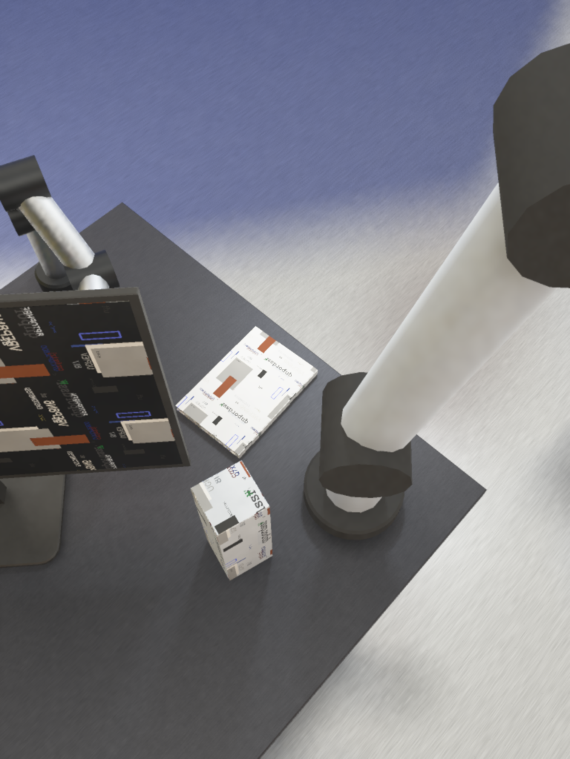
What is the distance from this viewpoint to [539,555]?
185.1cm

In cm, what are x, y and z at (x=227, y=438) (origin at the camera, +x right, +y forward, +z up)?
(-8.6, 106.8, -8.8)

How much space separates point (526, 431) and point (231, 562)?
1347mm

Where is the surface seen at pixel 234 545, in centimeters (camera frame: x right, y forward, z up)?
(-6.1, 86.0, -20.1)

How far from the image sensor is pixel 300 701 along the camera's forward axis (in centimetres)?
90.5

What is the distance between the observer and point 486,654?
1.734 meters

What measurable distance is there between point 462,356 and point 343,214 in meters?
1.880

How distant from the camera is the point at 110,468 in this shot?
914mm

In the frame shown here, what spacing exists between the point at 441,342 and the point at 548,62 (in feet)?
0.757

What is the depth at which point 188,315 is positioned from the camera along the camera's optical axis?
1.192 meters

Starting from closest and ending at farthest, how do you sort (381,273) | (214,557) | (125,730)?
(125,730)
(214,557)
(381,273)

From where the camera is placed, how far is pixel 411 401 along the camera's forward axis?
0.697 metres

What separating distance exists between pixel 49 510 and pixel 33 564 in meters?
0.077

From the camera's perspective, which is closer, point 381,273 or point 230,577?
point 230,577

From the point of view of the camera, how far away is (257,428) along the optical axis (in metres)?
1.076

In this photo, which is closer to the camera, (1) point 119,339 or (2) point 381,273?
(1) point 119,339

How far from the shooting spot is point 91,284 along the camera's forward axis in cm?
105.2
